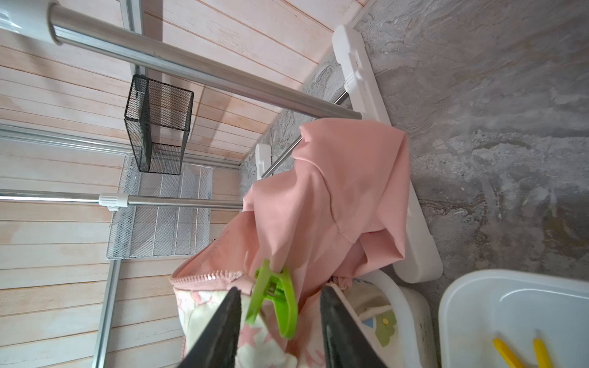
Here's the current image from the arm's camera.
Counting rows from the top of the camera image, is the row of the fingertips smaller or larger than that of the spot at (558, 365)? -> smaller
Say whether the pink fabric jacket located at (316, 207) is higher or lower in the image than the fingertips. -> higher
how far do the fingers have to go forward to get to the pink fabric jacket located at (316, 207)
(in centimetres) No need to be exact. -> 6 cm
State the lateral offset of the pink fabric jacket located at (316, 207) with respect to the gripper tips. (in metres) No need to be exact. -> 0.02 m to the right
